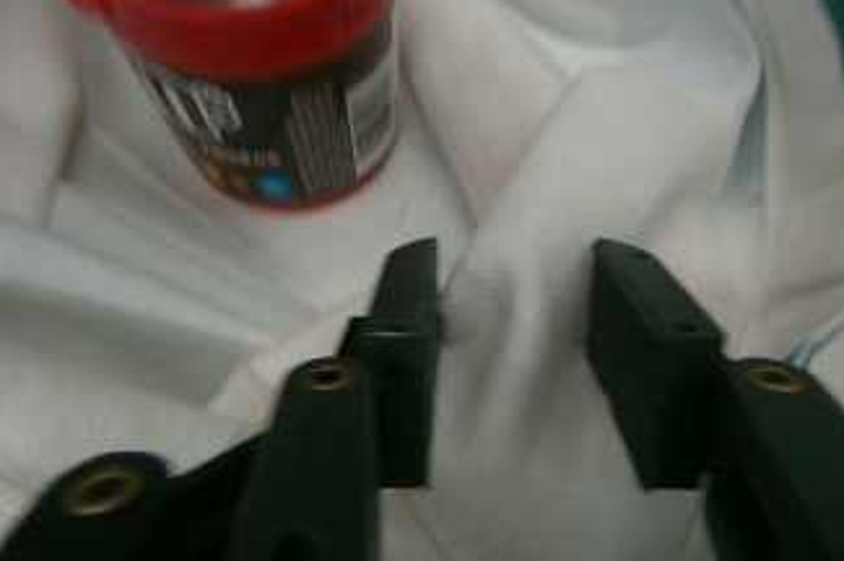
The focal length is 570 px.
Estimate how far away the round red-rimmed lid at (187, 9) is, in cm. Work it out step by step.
True size ≈ 5.7 cm
Edge pixels: (79, 9), (388, 9)
Apparent size = 388 − 79 = 309 px
Depth = focal length × true size ÷ apparent size = 570 × 5.7 ÷ 309 = 10.5 cm
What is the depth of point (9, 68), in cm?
15.8
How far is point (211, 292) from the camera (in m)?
0.146
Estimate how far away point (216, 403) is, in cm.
11.8
